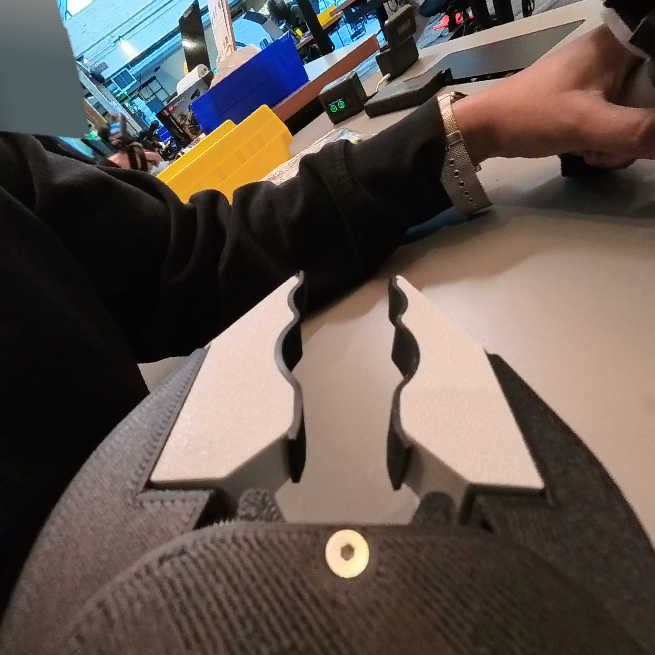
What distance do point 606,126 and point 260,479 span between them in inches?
8.69

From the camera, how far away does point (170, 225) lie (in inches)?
11.45

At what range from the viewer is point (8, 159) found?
25.0cm

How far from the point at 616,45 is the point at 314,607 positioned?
0.827 ft

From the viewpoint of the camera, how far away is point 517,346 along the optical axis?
0.178 meters

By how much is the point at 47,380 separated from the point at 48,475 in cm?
5.3

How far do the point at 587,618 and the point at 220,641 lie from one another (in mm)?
45

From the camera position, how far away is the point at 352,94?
61.8cm

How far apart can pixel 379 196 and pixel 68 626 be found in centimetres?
24.7

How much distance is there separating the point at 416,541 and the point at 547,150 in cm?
22.9

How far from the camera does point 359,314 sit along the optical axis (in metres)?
0.265

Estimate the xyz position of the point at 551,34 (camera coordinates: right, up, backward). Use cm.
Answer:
(28.6, 37.2, -40.9)

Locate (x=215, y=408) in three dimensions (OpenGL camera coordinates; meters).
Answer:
(-0.023, -0.017, -0.079)

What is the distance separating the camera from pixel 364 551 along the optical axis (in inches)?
2.08

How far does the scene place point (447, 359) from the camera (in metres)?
0.089

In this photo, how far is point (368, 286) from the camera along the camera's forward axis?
28.1 cm

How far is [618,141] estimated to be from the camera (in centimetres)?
16.1

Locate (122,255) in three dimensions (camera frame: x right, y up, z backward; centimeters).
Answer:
(-15.1, 5.5, -27.3)
